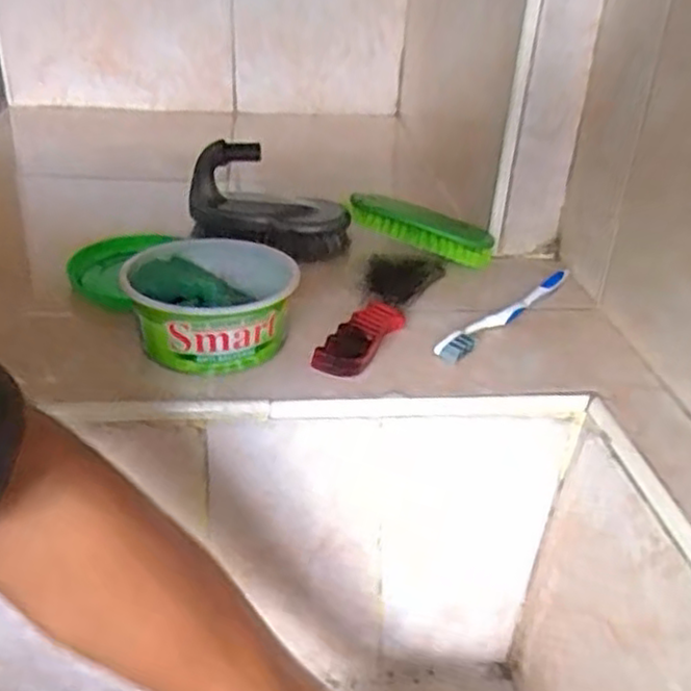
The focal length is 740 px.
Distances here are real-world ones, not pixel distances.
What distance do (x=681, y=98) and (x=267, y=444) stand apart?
35.1 cm

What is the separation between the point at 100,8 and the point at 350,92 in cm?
36.7

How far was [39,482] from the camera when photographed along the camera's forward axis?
0.911 ft

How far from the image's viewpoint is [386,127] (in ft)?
3.649

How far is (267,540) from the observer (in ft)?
1.499

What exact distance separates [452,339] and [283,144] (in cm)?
69.5

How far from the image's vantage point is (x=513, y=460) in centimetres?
47.7

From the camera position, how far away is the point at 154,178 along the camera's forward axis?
112.1 centimetres

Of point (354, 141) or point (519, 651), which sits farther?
point (354, 141)

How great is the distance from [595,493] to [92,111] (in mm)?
925

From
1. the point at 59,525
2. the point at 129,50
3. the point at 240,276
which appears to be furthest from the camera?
the point at 129,50

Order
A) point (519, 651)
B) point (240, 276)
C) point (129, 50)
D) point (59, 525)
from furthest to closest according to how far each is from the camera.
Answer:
point (129, 50), point (240, 276), point (519, 651), point (59, 525)

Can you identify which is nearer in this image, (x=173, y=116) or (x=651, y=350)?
(x=651, y=350)

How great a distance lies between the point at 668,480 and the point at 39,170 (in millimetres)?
1003

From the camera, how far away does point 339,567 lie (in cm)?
46.5

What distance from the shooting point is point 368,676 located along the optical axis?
1.566ft

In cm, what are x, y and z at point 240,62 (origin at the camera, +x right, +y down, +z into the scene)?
(-15.2, -41.1, 108.6)

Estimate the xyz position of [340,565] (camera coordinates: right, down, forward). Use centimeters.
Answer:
(-0.3, 13.8, 46.5)

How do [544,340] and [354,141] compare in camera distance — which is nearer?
[544,340]

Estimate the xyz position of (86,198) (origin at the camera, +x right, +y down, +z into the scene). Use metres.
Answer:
(-0.389, -0.221, 1.123)

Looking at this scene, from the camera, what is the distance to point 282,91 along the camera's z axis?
1114 millimetres

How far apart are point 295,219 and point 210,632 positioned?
1.272ft

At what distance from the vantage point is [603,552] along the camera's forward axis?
423 millimetres
